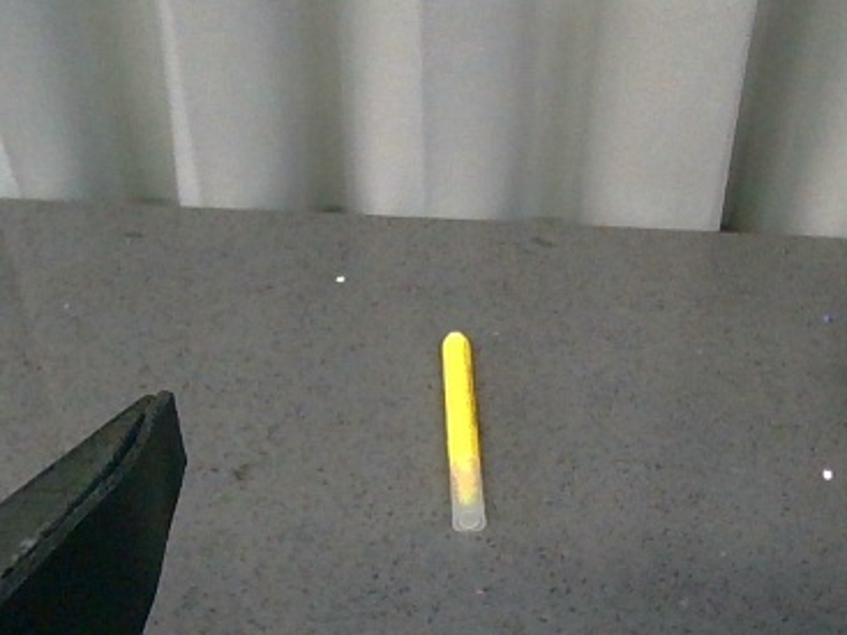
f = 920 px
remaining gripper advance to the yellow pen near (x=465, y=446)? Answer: 10.6 inches.
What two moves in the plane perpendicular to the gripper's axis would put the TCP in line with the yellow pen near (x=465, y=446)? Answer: 0.2 inches to the left, 9.8 inches down.
